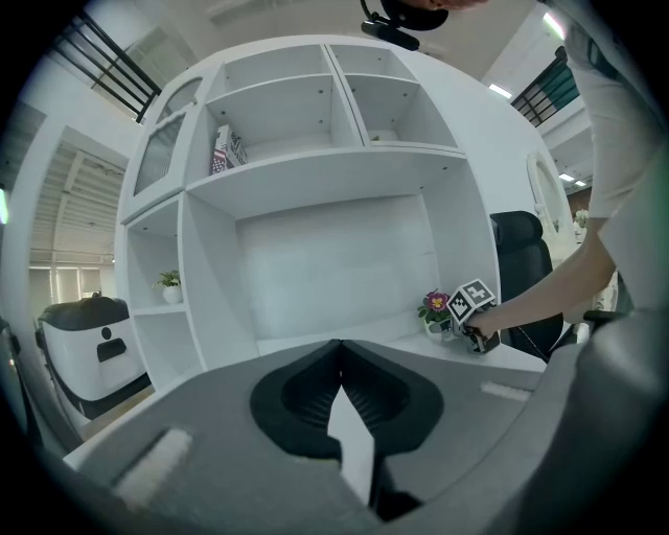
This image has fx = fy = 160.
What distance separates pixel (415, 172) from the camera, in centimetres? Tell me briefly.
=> The distance from the camera to pixel (415, 172) is 37.6 centimetres.
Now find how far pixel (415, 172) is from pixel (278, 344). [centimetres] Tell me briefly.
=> The distance from pixel (278, 344) to pixel (415, 172) is 68.4 centimetres.
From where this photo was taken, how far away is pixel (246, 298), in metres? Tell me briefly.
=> Pixel (246, 298) lies at roughly 0.473 metres from the camera.
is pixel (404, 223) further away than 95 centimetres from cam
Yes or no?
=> No.
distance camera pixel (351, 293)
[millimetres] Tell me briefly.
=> The camera sees pixel (351, 293) at a depth of 535 millimetres.
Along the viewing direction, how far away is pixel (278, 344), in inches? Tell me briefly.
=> In camera coordinates, pixel (278, 344) has a depth of 19.3 inches.
